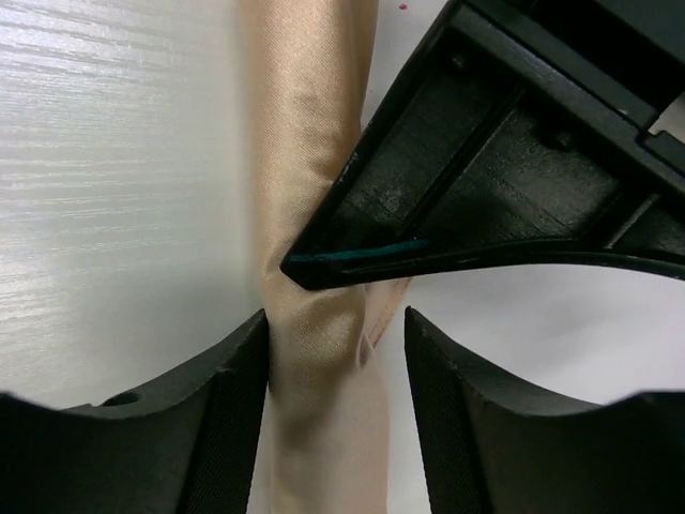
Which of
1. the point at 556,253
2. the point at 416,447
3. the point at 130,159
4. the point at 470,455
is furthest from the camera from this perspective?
the point at 416,447

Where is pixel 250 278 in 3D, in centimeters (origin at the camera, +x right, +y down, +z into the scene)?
(-3.2, 0.7, 14.9)

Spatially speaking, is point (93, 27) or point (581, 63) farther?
point (93, 27)

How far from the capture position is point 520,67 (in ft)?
0.275

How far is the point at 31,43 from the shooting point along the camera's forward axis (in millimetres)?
109

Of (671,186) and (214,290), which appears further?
(214,290)

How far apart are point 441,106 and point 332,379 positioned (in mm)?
91

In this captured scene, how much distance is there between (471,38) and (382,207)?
0.144 feet

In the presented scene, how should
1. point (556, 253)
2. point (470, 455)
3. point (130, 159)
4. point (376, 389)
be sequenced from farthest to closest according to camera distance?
point (376, 389), point (130, 159), point (556, 253), point (470, 455)

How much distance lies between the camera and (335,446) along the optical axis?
15.0cm

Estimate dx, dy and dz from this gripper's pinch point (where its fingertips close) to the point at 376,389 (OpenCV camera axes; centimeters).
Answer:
(1.6, 3.1, 1.5)

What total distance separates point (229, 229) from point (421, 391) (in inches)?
3.17

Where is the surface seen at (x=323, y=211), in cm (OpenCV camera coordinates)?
(-0.5, -1.3, 11.6)

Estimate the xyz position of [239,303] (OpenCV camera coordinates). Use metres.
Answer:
(-0.036, 0.016, 0.148)

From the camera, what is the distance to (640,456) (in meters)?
0.036

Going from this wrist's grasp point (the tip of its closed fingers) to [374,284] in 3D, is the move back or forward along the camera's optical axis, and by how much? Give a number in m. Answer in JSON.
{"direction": "forward", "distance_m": 0.024}

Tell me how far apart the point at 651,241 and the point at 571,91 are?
3.8 cm

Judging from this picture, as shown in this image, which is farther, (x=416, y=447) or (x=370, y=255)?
(x=416, y=447)

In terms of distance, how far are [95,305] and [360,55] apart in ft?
0.395

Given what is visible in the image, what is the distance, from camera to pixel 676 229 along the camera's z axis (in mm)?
90

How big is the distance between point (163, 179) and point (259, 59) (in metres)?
0.047

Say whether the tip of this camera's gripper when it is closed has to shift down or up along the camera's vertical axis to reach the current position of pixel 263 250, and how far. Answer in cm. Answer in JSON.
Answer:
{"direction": "up", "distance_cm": 2.3}

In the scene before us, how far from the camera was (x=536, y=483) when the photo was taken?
0.055 m

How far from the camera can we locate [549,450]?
48 millimetres

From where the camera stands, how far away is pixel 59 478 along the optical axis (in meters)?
0.043

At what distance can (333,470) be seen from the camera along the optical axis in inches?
6.05

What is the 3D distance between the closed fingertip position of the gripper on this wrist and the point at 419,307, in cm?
5.5
